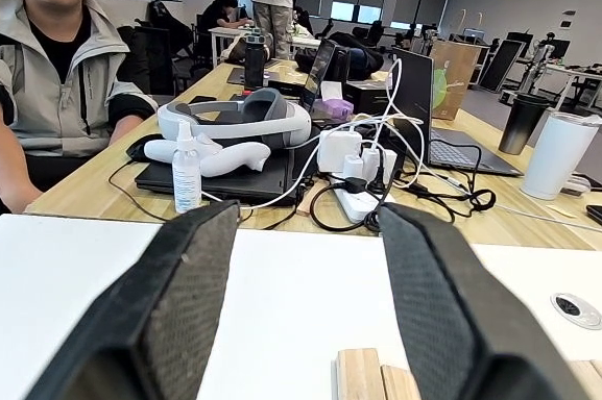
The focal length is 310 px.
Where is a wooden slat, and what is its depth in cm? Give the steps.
Position in the image: (361, 396)
Endpoints: (338, 398), (385, 395)
Size in the image = sqrt((385 - 338)^2 + (398 - 395)^2) = 47 px
Real size: about 3.7 cm
Distance = focal length * real size / size in the image = 310 * 3.7 / 47 = 24.4 cm
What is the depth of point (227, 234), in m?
0.093
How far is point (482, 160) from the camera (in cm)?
84.2
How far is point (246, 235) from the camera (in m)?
0.439
